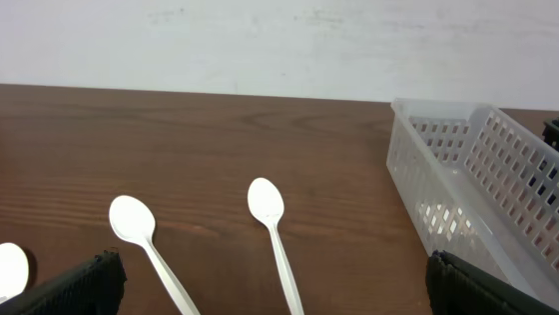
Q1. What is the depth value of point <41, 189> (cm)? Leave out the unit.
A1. 35.2

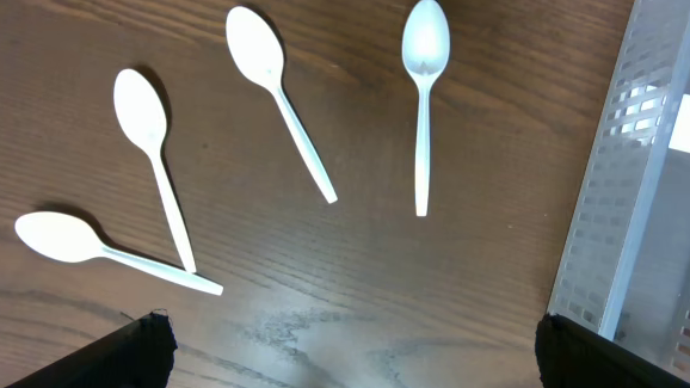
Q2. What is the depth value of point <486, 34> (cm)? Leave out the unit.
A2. 31.1

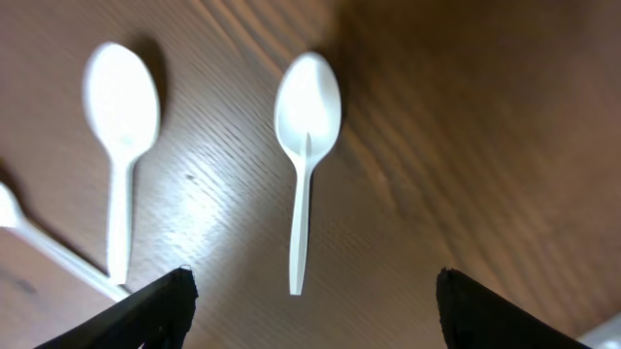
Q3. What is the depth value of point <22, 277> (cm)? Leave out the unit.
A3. 22.7

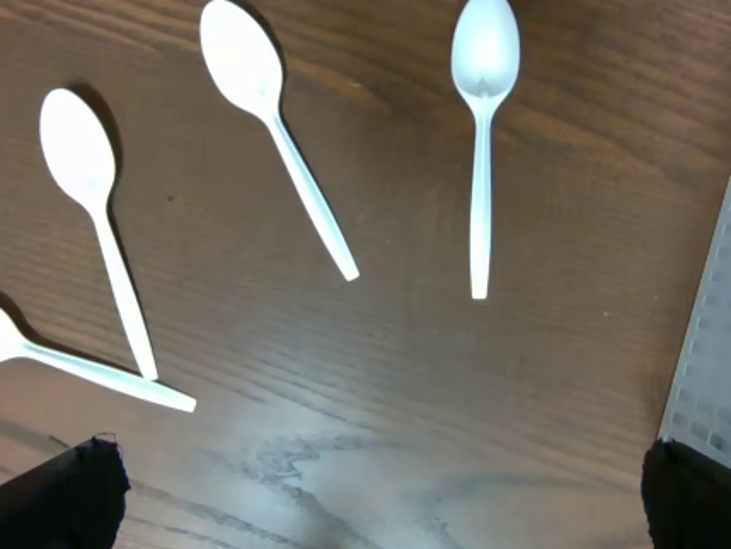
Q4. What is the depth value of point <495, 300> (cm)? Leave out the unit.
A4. 31.5

